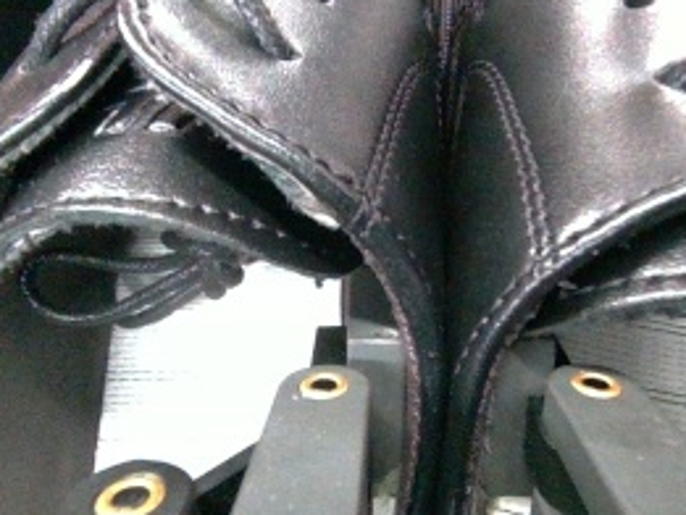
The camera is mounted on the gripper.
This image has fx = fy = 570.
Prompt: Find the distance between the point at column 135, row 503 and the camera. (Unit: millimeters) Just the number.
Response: 62

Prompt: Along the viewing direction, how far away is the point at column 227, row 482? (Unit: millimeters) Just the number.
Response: 68

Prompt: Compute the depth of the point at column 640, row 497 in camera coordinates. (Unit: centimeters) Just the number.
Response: 5.4

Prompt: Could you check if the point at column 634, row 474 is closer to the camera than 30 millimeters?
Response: No

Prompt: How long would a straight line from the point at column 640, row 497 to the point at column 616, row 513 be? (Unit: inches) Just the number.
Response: 0.1

